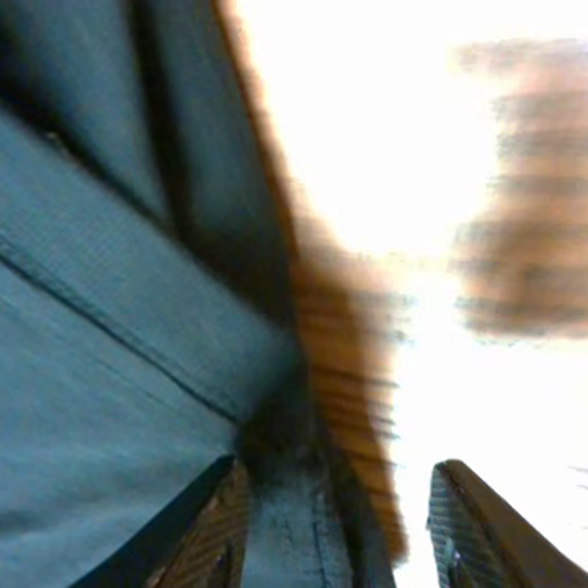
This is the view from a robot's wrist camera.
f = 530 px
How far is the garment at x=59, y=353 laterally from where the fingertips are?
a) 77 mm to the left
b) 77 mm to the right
a
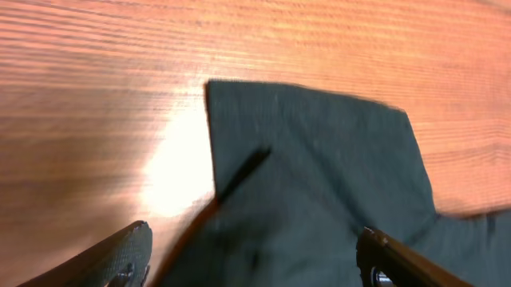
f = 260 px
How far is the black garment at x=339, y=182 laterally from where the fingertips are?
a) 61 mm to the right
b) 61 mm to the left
a
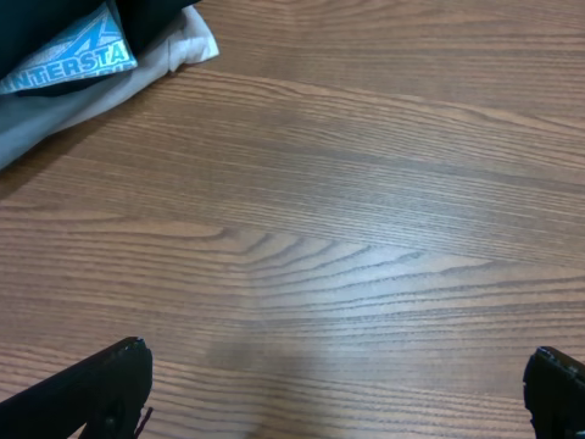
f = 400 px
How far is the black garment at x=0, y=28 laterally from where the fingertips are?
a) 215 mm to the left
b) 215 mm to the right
a
